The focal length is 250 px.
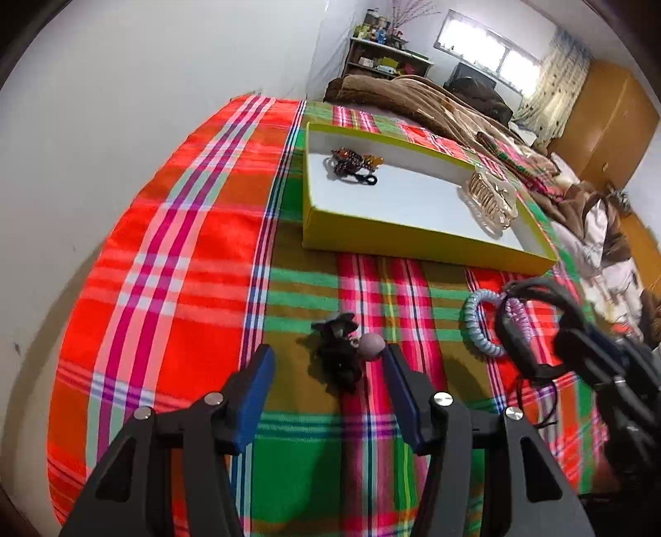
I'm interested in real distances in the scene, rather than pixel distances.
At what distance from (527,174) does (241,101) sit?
77.0cm

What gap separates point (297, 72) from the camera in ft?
3.78

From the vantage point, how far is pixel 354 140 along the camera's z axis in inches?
9.53

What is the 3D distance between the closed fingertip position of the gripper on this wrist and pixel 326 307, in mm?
27

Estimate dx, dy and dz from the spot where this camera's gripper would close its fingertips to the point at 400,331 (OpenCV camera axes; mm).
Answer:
(46, -6, 19)

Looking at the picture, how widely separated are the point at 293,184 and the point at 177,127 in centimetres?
84.4

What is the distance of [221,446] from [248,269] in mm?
106

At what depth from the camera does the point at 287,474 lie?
9.2 cm

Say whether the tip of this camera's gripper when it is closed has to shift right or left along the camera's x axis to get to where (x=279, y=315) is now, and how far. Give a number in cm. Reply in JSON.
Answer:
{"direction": "left", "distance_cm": 2.6}

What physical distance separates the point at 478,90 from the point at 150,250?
2.59 metres

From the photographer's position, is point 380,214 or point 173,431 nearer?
point 173,431

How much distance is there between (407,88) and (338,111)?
1.372ft

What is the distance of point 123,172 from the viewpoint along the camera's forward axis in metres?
0.55

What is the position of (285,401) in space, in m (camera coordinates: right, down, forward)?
(-0.020, 0.057, 0.113)

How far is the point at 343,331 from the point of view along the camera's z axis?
12.7cm

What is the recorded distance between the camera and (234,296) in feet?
0.45

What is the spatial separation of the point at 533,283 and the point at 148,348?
0.686ft

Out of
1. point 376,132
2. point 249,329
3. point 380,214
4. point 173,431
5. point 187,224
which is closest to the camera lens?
point 173,431

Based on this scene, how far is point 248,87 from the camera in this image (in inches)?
34.78

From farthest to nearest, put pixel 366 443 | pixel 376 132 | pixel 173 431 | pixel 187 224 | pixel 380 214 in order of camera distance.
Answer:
1. pixel 376 132
2. pixel 380 214
3. pixel 187 224
4. pixel 366 443
5. pixel 173 431

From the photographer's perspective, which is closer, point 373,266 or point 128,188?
point 373,266

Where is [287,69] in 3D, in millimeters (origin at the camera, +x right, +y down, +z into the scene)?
(-223, -1216, 1045)

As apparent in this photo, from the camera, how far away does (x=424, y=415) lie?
2.76 inches

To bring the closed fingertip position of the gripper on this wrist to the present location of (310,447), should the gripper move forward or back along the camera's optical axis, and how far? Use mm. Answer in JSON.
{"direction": "back", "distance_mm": 29}

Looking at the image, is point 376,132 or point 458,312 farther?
point 376,132

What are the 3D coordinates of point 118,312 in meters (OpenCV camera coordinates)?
(-0.122, 0.017, 0.112)

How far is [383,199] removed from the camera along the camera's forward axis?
21.7 cm
